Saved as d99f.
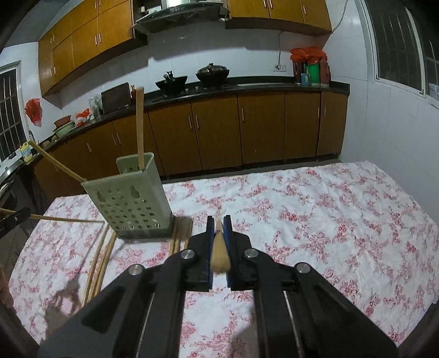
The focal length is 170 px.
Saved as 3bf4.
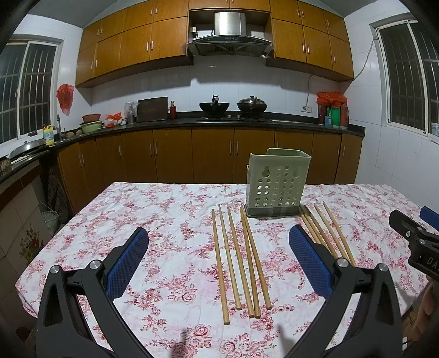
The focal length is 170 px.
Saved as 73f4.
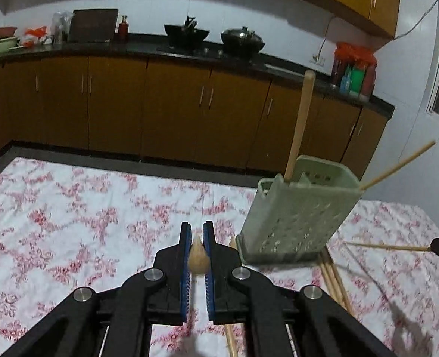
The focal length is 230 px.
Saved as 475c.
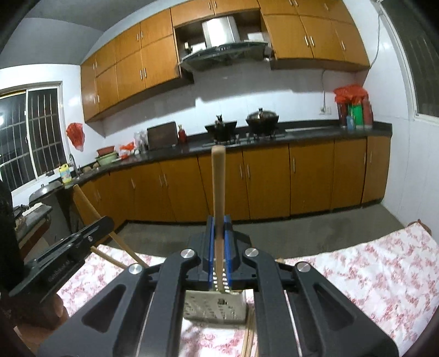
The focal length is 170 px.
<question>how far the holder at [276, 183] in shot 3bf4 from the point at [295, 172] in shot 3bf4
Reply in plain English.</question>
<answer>roughly 0.05 m</answer>
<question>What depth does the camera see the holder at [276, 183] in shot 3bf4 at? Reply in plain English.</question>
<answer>Estimated at 0.34 m.</answer>
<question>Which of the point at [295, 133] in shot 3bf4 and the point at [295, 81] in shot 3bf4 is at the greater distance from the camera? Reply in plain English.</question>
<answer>I think the point at [295, 81] in shot 3bf4.</answer>
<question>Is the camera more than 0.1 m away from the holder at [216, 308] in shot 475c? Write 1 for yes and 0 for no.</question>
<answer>1</answer>
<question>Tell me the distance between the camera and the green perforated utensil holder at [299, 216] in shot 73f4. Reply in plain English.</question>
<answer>Looks like 0.26 m.</answer>
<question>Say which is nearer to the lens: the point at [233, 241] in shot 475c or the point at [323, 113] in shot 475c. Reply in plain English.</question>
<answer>Should be the point at [233, 241] in shot 475c.</answer>
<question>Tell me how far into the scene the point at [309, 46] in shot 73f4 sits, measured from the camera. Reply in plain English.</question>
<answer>Maybe 1.72 m.</answer>
